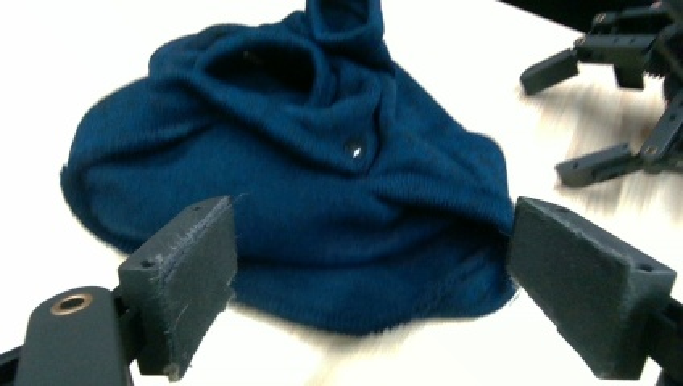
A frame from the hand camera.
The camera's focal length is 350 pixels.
Q1. Where in the image do you see a small round stud, and how far from the camera (in m)? Write 'none' for anything that's not in the picture.
A1. (355, 148), 0.184 m

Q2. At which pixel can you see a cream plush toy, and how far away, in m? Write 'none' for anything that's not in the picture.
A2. none

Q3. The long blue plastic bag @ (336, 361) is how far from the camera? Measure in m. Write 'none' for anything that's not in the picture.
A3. none

